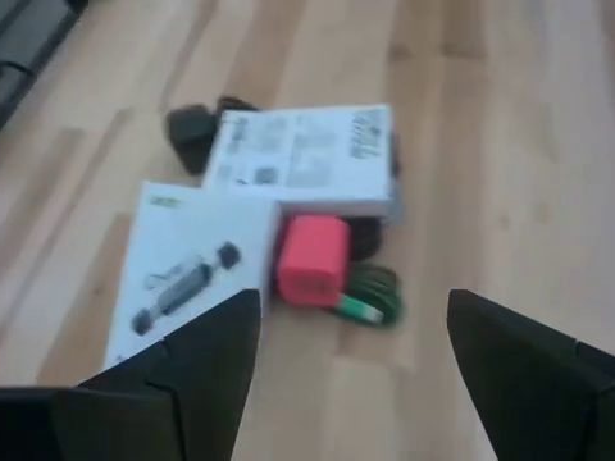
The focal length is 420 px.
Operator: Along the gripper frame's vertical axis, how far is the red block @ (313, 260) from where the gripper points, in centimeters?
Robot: Down: 3.3 cm.
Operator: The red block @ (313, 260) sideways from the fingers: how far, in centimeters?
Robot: Left: 1.3 cm.
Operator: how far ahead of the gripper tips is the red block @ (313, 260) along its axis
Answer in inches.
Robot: 4.0 in.
